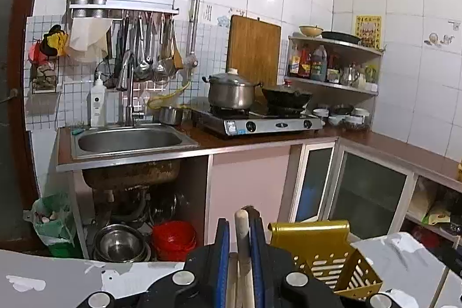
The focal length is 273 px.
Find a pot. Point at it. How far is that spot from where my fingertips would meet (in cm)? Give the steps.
Where the fingertips would meet: pixel (238, 230), depth ≈ 13.1 cm
Pot: pixel (230, 89), depth ≈ 129.5 cm
Ahead = object depth - fingertip depth = 129.5 - 13.1 = 116.4 cm
Right of the fingertips ≈ -3.9 cm
Down from the fingertips ≈ -37.8 cm
Total distance = √(ahead² + right² + down²) = √(116.4² + (-3.9)² + (-37.8)²) = 122.4 cm
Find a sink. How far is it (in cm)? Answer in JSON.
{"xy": [132, 142], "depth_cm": 109.1}
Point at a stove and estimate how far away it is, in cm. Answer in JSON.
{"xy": [259, 122], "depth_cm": 130.1}
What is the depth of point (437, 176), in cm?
110.8
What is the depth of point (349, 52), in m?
1.85
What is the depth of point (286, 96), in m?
1.50
